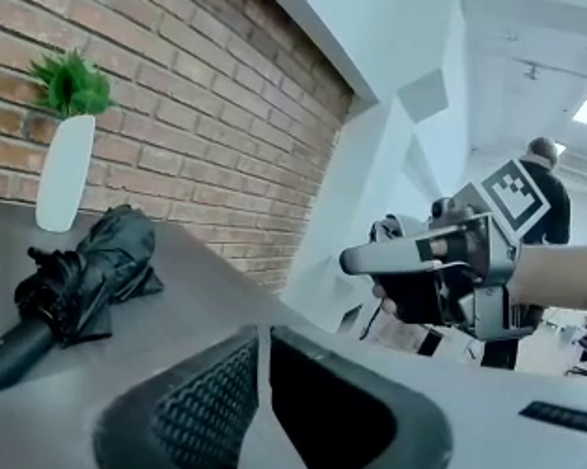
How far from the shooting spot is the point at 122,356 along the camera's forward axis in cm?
24.8

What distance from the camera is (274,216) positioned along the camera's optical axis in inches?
42.49

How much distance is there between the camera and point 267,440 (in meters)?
0.231

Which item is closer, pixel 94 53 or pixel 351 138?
pixel 94 53

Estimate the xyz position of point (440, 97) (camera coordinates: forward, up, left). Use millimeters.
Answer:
(1212, 654, -741)

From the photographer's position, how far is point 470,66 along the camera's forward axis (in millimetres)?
2658

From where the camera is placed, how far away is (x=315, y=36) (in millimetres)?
745

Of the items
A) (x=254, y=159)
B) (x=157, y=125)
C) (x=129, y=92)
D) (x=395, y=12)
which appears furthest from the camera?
(x=395, y=12)

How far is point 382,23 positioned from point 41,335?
1.313 m

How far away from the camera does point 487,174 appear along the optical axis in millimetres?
222

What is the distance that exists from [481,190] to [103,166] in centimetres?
64.6

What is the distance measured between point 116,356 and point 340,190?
1103mm

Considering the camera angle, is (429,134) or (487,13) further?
(429,134)

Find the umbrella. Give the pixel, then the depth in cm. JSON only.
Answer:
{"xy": [81, 274], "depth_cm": 22.8}

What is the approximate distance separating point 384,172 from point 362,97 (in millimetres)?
361

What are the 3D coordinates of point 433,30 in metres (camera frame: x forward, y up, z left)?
(0.969, 0.860, -0.629)

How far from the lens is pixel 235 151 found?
31.19 inches

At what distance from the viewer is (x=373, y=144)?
114.7 centimetres
